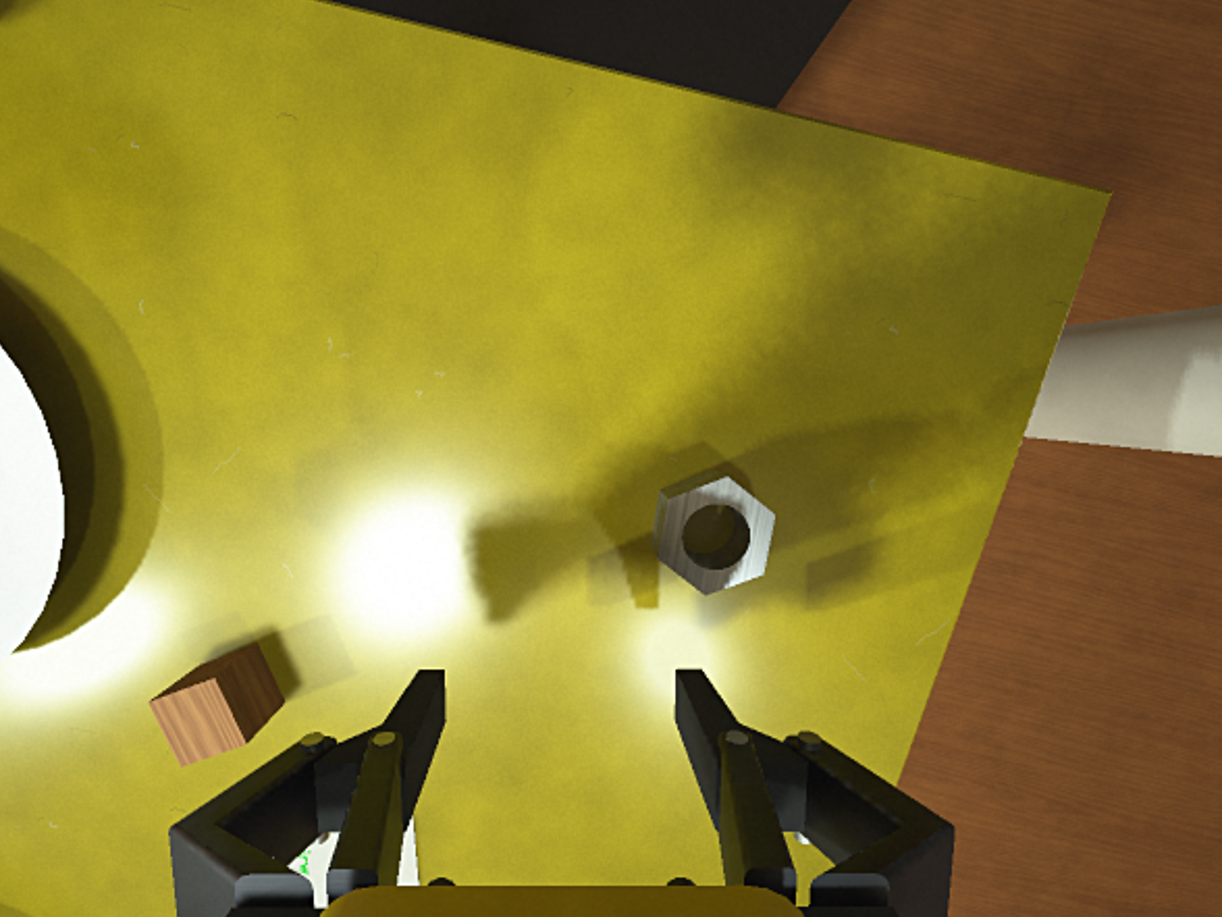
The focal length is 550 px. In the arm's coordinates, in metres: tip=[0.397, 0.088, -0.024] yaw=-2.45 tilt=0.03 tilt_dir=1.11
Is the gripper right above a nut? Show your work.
Nut: at (732, 554)
Spot straight below the gripper: (563, 637)
Gap right in the image ≈ 0.054 m
Gap up in the image ≈ 0.032 m
Image right, in the arm's axes = (cos(yaw), sin(yaw)) = (cos(-2.45), sin(-2.45)) = (-0.770, -0.638)
Image up, in the arm's axes = (-sin(yaw), cos(yaw)) = (0.638, -0.770)
Move = gap right · image right + gap up · image up = 0.054 · (-0.770, -0.638) + 0.032 · (0.638, -0.770) = (-0.021, -0.059) m
Target = tip + move = (0.397, 0.088) + (-0.021, -0.059) = (0.376, 0.029) m
Length of the move = √((-0.021)² + (-0.059)²) = 0.063 m
Lined up (within 0.02 m)? 0.063 ≥ 0.02, so no
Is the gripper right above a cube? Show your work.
Cube: at (217, 705)
Spot straight below the gripper: (563, 637)
Gap right in the image ≈ -0.106 m
Gap up in the image ≈ -0.014 m
Image right, in the arm's axes = (cos(yaw), sin(yaw)) = (cos(-2.45), sin(-2.45)) = (-0.770, -0.638)
Image up, in the arm's axes = (-sin(yaw), cos(yaw)) = (0.638, -0.770)
Move = gap right · image right + gap up · image up = -0.106 · (-0.770, -0.638) + (-0.014) · (0.638, -0.770) = (0.073, 0.078) m
Target = tip + move = (0.397, 0.088) + (0.073, 0.078) = (0.470, 0.166) m
Length of the move = √(0.073² + 0.078²) = 0.107 m
Lined up (within 0.02 m)? 0.107 ≥ 0.02, so no
